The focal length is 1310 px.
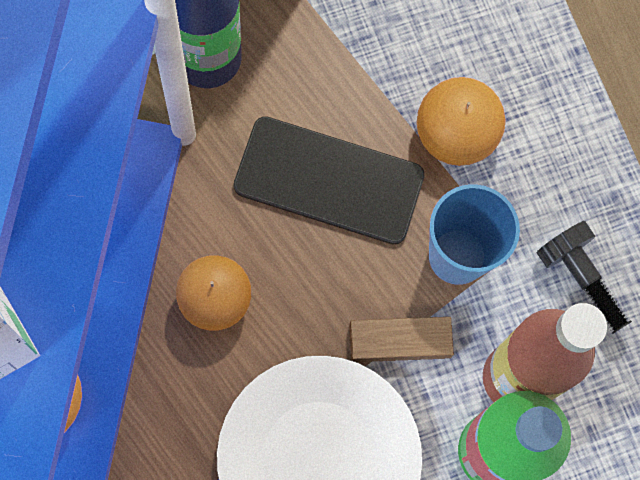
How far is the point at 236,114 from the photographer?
1130mm

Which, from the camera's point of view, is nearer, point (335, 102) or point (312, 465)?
point (312, 465)

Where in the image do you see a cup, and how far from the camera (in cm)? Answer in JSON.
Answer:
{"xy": [471, 233], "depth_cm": 110.6}

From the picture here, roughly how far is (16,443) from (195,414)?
28.9 cm

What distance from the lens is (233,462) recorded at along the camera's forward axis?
1042 mm

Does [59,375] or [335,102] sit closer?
[59,375]

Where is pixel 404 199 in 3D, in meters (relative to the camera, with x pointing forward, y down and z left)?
(1.109, -0.034, -0.071)

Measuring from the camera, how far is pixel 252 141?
3.661 ft

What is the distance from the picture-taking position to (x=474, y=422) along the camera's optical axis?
1007mm

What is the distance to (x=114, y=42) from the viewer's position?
85.4 cm

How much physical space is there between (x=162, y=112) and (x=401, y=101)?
0.207 metres

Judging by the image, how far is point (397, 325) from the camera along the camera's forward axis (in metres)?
1.070

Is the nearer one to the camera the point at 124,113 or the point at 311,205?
the point at 124,113

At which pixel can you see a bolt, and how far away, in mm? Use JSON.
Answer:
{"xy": [583, 270], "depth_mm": 1074}

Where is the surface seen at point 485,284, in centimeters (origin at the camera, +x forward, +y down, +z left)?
(110.2, 3.7, -13.9)

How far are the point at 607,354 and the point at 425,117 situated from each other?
9.79 inches

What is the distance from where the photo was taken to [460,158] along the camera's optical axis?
1083 mm

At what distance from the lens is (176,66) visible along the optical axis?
3.120ft

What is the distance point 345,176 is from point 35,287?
0.369 meters
